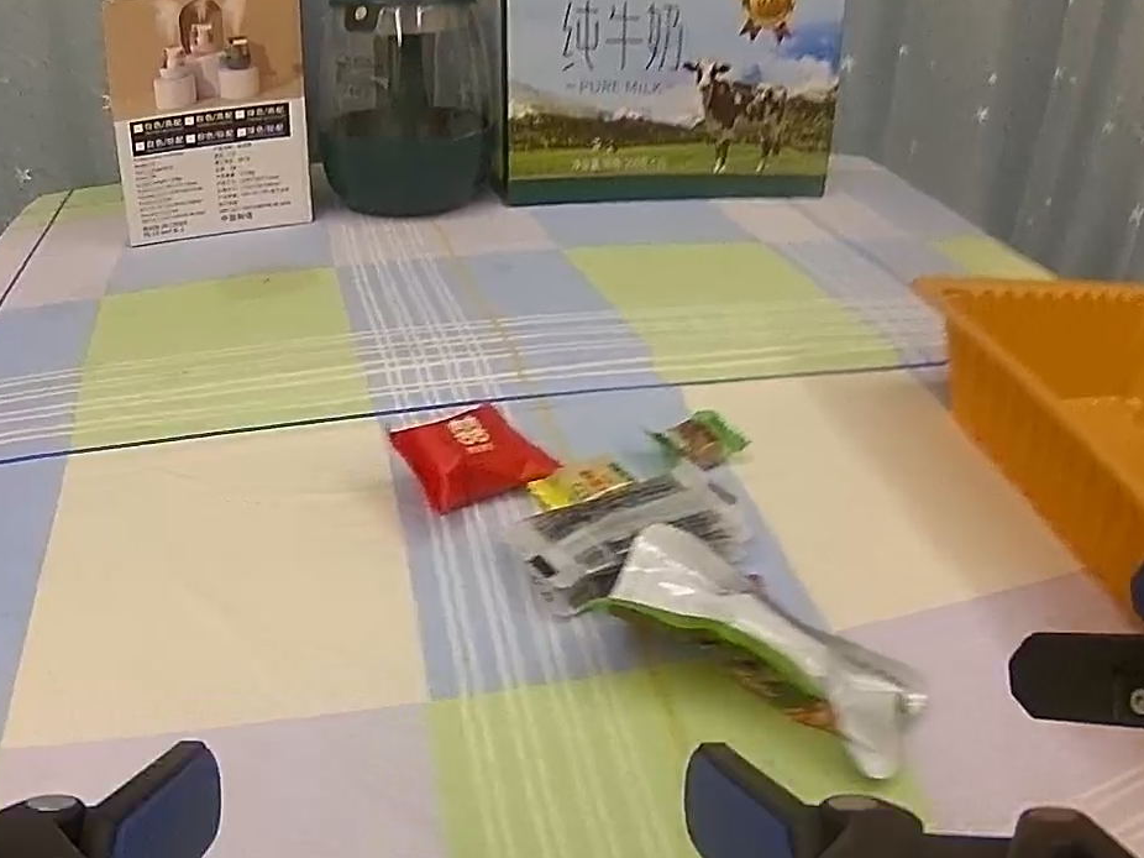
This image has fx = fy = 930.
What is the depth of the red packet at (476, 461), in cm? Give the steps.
Actual span ≈ 3.8 cm
Edges: (462, 412), (488, 501)
Span in the image = √((488 − 462)² + (501 − 412)²) = 93 px
Depth = focal length × actual span / span in the image = 930 × 3.8 / 93 = 38.0 cm
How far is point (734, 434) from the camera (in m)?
0.399
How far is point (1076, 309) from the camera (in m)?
0.424
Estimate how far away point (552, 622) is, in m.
0.328
